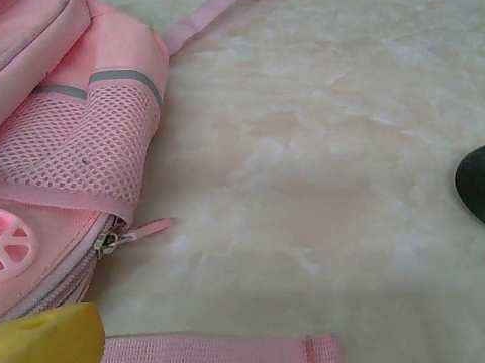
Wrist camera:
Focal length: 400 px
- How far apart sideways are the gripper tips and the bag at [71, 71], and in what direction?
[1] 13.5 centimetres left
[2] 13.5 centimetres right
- [1] 13.5 centimetres left
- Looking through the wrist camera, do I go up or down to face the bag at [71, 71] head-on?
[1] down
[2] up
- [2] up
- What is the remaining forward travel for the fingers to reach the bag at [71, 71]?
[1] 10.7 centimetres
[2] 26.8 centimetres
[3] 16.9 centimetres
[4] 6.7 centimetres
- [3] 16.9 centimetres
